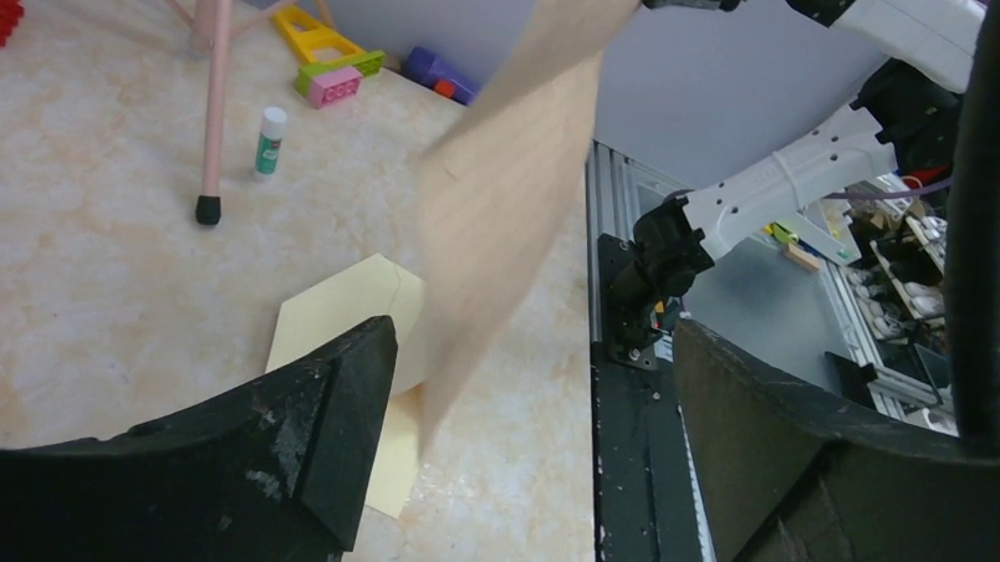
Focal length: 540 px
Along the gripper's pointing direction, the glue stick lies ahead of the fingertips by 32.6 cm.
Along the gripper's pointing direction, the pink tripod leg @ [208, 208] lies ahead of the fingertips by 25.5 cm.
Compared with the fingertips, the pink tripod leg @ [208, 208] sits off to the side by 28.1 cm left.
